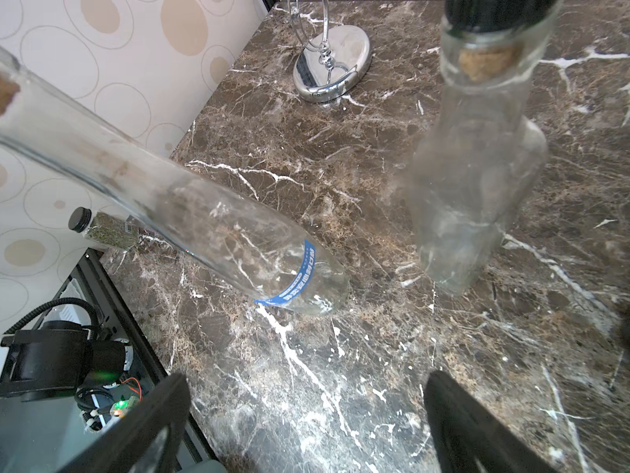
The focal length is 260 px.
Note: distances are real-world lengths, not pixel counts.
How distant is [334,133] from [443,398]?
398 mm

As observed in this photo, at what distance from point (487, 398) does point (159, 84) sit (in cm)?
75.5

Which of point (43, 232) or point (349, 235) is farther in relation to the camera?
point (43, 232)

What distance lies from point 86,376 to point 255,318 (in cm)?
25.5

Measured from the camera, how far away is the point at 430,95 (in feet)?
1.25

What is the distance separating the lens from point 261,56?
586mm

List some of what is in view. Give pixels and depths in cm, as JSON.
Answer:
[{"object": "blue label", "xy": [298, 280], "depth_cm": 20.5}]

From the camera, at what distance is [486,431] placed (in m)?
0.07

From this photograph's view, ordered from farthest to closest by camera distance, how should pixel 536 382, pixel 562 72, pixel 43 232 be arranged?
1. pixel 43 232
2. pixel 562 72
3. pixel 536 382

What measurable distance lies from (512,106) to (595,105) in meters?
0.32

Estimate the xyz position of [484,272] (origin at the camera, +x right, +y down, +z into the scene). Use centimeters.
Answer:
(17.8, 3.6, 28.5)

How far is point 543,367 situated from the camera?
0.24m

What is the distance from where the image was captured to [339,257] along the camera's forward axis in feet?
1.16

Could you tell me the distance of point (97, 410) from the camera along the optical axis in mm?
413

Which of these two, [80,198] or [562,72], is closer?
[562,72]

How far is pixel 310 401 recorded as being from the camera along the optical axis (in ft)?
1.01

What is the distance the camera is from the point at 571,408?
228mm

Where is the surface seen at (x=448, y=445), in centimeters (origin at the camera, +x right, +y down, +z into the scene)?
(4.1, 6.0, 8.4)
